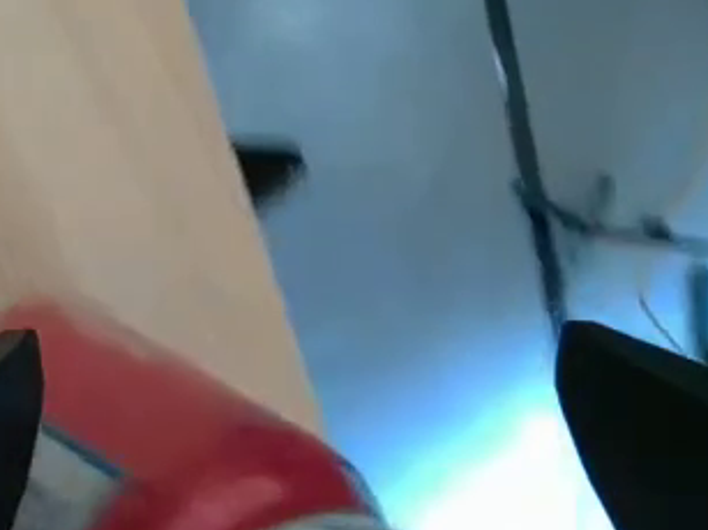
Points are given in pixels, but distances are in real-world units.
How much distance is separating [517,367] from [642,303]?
0.558m

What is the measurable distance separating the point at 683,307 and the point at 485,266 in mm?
977

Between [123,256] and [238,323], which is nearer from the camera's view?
[123,256]

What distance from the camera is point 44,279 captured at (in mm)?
191

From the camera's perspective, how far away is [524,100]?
186.2 centimetres

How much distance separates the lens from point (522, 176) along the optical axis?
6.275 ft

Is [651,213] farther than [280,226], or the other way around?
[651,213]

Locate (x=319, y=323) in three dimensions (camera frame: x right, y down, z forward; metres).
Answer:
(-0.078, 0.122, 1.580)

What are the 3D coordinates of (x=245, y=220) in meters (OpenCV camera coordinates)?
(-0.034, -0.014, 0.229)

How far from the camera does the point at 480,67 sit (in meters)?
1.746

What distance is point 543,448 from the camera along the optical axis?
86.53 inches

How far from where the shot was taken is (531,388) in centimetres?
211.2

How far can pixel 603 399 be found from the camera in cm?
10.0

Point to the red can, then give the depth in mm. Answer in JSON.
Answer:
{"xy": [178, 501], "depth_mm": 114}

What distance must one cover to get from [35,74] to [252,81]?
121.5 centimetres

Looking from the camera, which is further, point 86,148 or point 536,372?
point 536,372

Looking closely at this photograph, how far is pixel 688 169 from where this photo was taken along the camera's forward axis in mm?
2413

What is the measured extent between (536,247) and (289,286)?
30.49 inches
